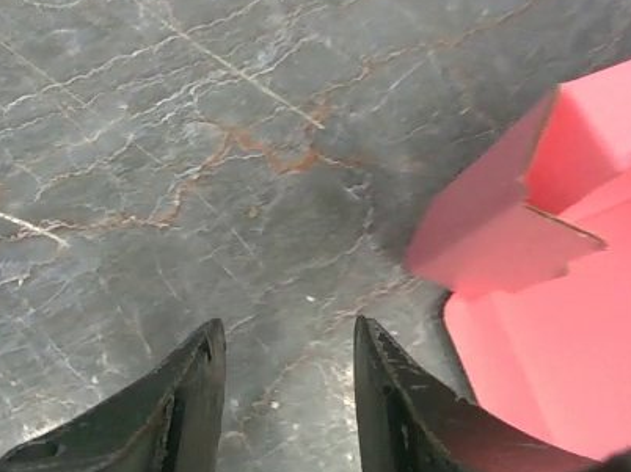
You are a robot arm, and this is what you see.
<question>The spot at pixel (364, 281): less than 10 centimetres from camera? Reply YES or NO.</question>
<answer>NO</answer>
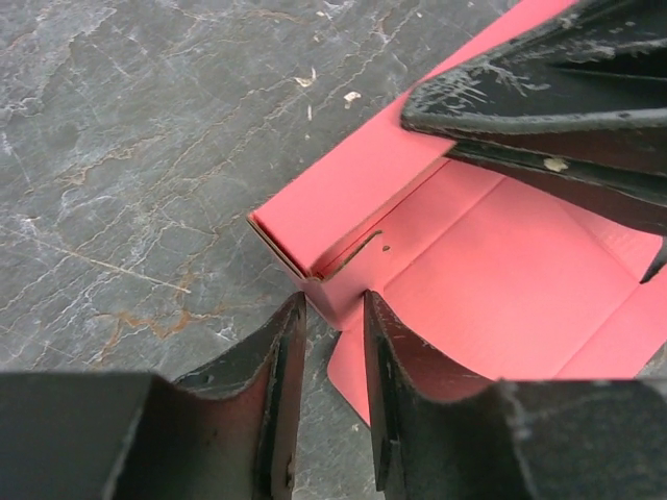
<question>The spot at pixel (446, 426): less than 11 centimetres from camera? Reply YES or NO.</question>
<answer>YES</answer>
